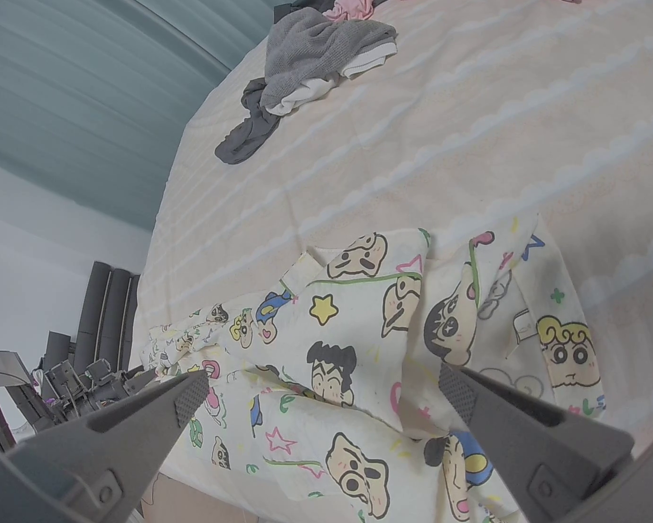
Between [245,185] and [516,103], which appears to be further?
[245,185]

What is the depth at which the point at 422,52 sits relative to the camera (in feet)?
0.768

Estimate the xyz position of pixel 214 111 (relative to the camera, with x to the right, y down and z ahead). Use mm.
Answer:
(-413, -552, 761)

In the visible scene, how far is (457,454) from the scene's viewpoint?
3.78 inches

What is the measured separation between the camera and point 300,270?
8.94 inches

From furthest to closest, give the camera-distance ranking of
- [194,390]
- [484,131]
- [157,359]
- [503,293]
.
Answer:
[157,359] > [484,131] > [503,293] > [194,390]

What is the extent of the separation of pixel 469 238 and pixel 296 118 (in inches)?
13.02

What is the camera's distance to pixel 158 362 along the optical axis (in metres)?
0.347

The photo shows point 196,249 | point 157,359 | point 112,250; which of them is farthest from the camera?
point 112,250

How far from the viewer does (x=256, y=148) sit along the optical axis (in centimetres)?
41.0

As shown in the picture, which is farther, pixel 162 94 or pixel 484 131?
pixel 162 94

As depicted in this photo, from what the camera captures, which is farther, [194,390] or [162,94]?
[162,94]

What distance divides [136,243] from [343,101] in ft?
7.898

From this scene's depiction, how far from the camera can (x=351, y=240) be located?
224mm

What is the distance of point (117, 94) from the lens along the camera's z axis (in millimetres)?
1011

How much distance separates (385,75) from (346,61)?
0.213ft

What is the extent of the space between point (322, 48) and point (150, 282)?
0.685 m

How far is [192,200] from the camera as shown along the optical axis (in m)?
0.552

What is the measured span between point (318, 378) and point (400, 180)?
177mm

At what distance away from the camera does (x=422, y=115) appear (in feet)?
0.692

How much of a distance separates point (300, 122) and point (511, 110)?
11.39 inches

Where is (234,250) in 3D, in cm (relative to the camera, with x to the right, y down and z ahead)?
(-13.5, -1.6, 34.6)

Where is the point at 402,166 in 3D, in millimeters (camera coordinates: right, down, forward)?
(70, -86, 212)
